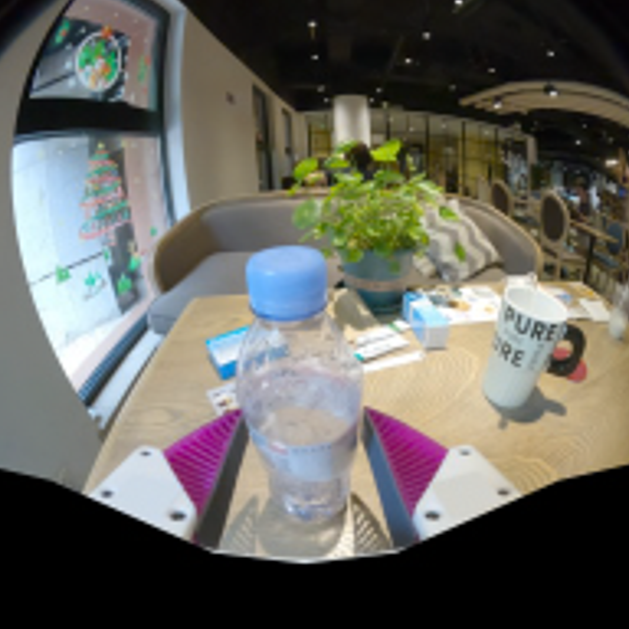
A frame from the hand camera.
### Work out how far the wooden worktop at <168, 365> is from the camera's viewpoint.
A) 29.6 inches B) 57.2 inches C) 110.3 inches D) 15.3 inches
D

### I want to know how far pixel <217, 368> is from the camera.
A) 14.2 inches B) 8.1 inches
A

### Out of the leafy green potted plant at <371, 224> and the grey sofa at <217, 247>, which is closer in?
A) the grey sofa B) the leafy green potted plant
B

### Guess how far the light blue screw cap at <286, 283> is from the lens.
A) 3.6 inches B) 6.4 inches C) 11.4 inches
A

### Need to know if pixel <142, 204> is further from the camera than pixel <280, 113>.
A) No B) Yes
A

